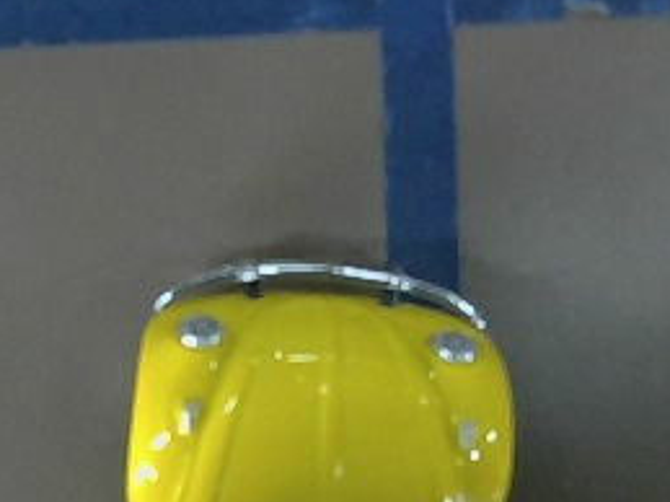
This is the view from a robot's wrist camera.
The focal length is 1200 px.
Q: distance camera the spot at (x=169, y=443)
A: approx. 142 mm
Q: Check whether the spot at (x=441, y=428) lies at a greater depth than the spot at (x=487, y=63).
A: no
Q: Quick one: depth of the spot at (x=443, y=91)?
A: approx. 168 mm
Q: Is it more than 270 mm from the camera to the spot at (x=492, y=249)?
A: no
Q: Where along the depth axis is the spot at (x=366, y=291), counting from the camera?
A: approx. 165 mm
